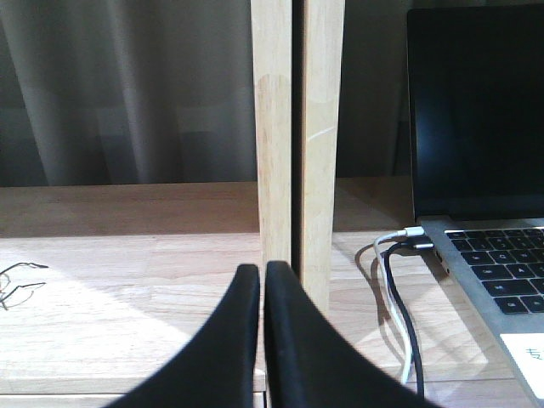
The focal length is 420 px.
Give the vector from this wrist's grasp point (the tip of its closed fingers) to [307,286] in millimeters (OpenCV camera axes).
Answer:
(28, 33, 144)

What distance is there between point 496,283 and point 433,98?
0.196m

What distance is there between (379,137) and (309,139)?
16.55 inches

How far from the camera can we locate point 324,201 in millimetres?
237

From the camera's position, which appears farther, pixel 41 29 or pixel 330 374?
pixel 41 29

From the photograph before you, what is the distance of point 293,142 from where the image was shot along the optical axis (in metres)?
0.229

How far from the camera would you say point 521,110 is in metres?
0.436

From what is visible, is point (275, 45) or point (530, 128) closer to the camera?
point (275, 45)

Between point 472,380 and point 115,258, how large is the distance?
0.318 meters

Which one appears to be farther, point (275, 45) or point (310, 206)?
point (310, 206)

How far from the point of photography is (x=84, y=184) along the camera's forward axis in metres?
0.644

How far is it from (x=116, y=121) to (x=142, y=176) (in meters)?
0.089

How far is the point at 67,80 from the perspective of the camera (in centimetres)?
58.3

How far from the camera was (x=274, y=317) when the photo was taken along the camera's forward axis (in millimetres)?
89

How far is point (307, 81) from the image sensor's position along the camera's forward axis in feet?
0.676

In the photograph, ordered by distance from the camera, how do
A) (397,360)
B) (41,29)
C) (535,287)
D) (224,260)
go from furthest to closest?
1. (41,29)
2. (224,260)
3. (535,287)
4. (397,360)

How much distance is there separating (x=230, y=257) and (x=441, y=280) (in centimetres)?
19.1

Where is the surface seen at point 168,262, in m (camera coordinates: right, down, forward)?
(-0.090, 0.073, 0.405)

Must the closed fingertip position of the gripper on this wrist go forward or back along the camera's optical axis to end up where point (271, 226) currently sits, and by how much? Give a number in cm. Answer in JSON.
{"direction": "forward", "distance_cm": 11.7}

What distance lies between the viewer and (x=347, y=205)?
0.497 m

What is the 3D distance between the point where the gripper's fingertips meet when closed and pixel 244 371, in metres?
0.053

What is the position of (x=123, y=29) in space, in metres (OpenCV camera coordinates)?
(-0.178, -0.203, 0.546)

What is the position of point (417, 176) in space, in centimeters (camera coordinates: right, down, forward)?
(16.2, -1.1, 43.9)

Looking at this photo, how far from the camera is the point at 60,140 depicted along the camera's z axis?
0.609m

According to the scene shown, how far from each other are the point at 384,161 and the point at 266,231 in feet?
1.420

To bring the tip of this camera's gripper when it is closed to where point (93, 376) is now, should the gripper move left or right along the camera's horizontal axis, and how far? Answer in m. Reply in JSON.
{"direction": "left", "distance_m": 0.116}

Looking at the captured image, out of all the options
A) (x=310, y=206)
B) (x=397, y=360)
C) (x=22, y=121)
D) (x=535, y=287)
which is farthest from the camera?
(x=22, y=121)
